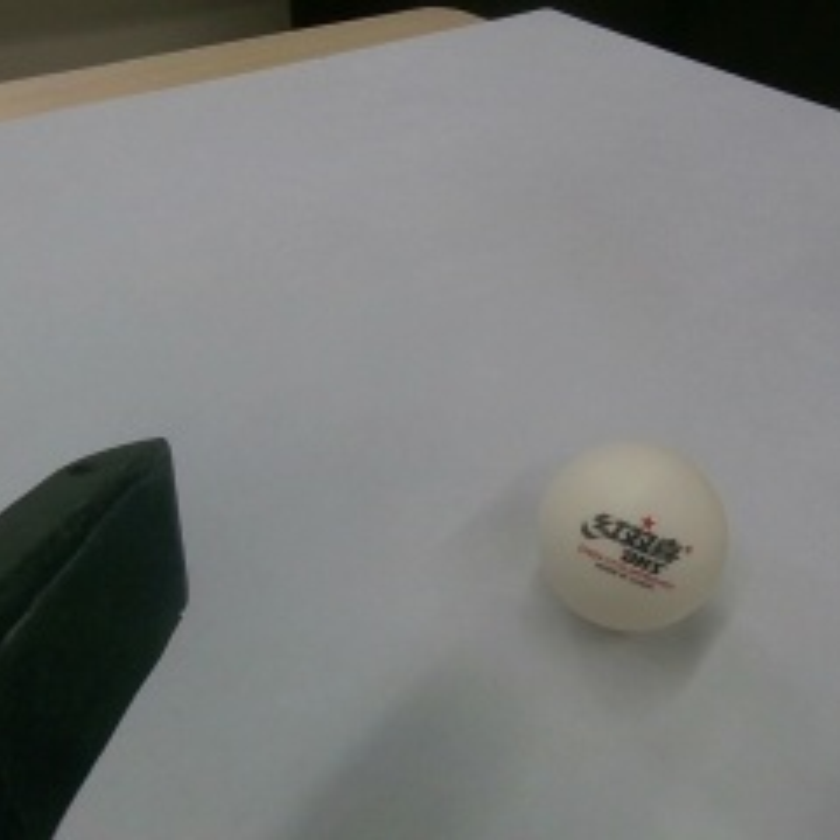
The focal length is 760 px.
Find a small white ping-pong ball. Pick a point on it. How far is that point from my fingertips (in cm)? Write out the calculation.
Where the fingertips would meet: pixel (520, 470), depth ≈ 11.4 cm
Small white ping-pong ball: pixel (631, 523), depth ≈ 14.4 cm
Forward = object depth - fingertip depth = 14.4 - 11.4 = 3.0 cm
Right of the fingertips ≈ 2.4 cm
Down from the fingertips ≈ 1.2 cm
Straight-line distance = √(forward² + right² + down²) = √(3.0² + 2.4² + 1.2²) = 4.0 cm
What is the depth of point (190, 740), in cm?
14.4
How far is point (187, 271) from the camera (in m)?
0.256
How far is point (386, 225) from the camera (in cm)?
29.1
